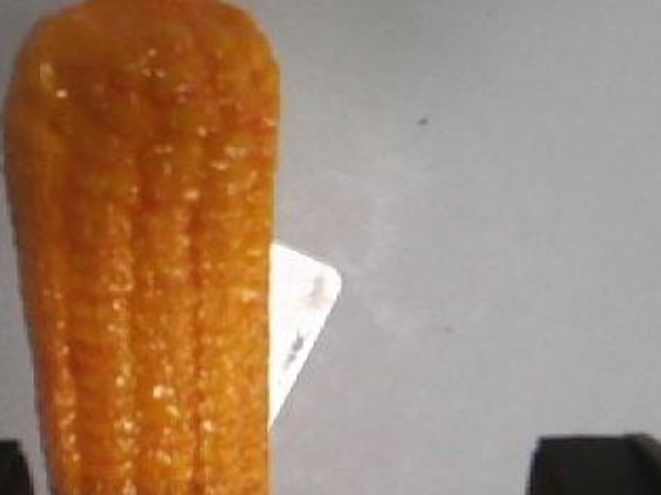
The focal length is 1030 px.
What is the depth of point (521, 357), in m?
0.219
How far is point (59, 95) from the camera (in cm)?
15.3
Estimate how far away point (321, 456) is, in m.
0.221
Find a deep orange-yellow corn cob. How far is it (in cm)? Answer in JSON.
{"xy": [139, 119], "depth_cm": 15.3}
